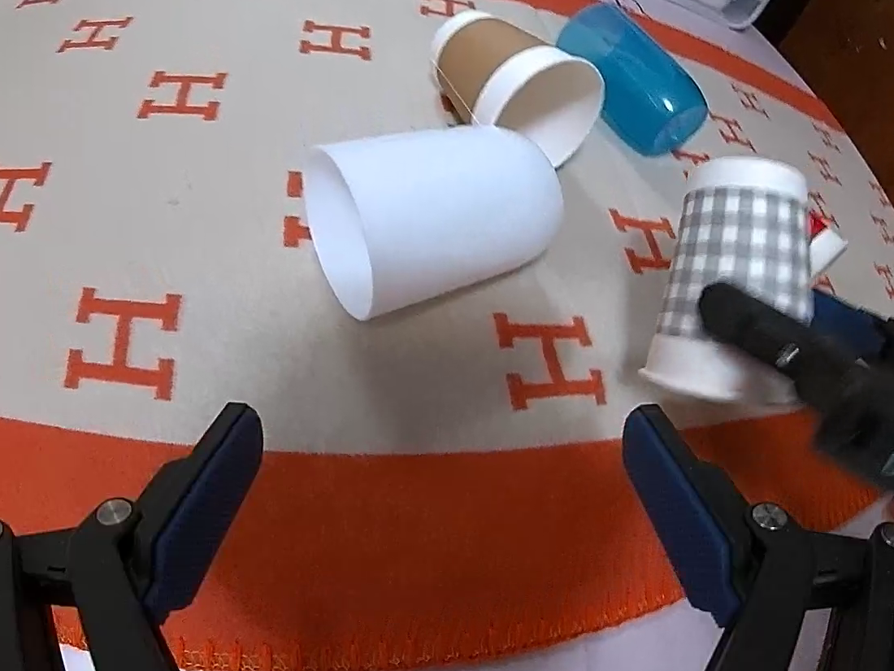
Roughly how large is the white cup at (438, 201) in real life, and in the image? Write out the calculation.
Actual span ≈ 10.2 cm
Endpoints: (313, 243), (551, 164)
Span in pixels = sqrt((551 - 313)^2 + (243 - 164)^2) = 251 px
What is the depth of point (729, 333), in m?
0.138
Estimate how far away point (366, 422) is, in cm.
17.2
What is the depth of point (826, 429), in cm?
9.1
